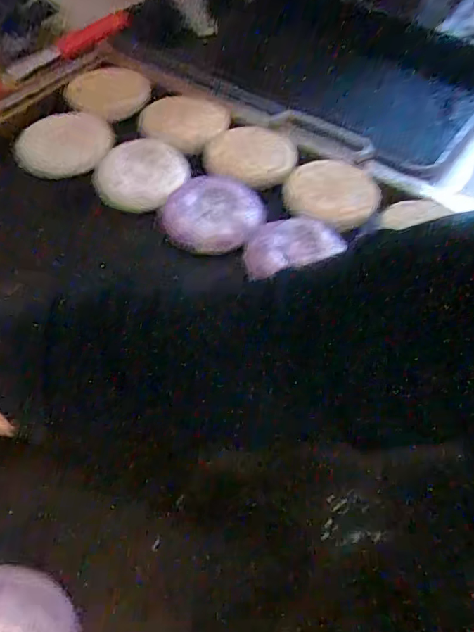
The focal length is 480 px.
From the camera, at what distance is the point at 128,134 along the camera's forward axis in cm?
59.6

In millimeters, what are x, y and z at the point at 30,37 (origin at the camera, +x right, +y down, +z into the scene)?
(-294, -397, 680)

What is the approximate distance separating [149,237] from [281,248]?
14.3cm

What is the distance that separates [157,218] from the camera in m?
0.533

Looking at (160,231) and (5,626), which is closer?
(5,626)

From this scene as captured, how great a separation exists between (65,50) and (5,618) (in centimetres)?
72.5

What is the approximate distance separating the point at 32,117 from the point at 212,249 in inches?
12.87

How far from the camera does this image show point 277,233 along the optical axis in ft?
1.653

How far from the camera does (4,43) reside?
2.302 feet

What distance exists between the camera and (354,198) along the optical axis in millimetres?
544

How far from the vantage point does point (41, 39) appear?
2.220 feet

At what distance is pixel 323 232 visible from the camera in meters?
0.513

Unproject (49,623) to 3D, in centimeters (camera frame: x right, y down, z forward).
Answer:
(-11.8, 19.3, 29.9)

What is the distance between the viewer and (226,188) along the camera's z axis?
0.538 m

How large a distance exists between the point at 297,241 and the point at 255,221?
0.169 feet

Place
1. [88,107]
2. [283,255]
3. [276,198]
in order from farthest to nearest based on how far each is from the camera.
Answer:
[88,107], [276,198], [283,255]

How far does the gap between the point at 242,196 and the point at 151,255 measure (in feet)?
0.400

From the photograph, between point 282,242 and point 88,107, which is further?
point 88,107

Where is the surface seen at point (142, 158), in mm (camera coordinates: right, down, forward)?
(-113, -187, 569)

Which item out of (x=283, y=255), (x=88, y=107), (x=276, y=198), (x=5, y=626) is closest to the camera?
(x=5, y=626)

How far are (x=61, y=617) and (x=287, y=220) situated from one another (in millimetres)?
396

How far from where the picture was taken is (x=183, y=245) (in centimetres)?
50.2

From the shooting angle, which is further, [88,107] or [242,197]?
[88,107]
